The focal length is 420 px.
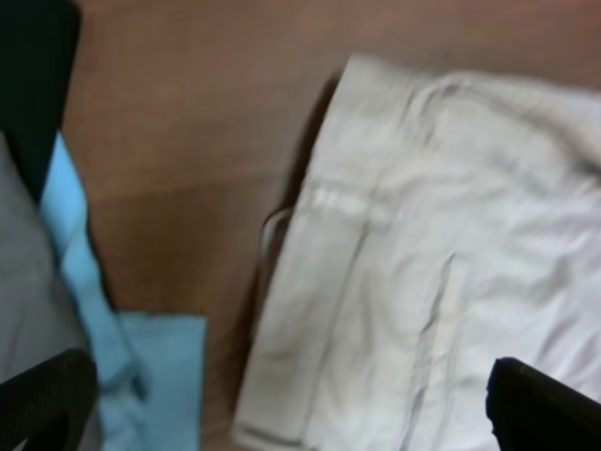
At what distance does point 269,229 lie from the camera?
10.84 inches

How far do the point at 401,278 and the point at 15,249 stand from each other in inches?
8.66

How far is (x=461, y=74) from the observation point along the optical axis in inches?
10.11

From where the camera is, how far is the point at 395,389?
0.233 metres

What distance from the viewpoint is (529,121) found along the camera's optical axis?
256 millimetres

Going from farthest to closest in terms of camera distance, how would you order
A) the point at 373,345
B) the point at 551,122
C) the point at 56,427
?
the point at 551,122
the point at 373,345
the point at 56,427

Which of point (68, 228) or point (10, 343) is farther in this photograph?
point (68, 228)

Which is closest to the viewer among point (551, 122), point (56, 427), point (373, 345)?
point (56, 427)

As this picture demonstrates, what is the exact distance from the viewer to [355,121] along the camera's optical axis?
0.244 m

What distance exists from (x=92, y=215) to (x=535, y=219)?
28.1cm

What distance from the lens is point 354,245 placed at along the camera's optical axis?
0.233m

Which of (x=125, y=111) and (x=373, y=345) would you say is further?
(x=125, y=111)

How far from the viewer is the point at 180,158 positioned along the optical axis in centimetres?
27.2

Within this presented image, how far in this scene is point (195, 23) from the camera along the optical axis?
27.0cm

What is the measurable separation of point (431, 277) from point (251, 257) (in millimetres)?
114

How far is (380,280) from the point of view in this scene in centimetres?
23.3

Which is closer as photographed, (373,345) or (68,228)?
(373,345)

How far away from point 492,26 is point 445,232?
0.495 ft

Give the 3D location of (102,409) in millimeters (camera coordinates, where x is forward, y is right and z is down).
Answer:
(257, -125, 116)

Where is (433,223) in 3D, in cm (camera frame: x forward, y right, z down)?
(24.3, 7.8, -0.1)

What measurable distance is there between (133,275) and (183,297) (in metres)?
0.037

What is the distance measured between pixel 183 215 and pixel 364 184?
121 mm

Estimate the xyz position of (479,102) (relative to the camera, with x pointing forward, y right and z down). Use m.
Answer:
(0.253, 0.110, -0.075)
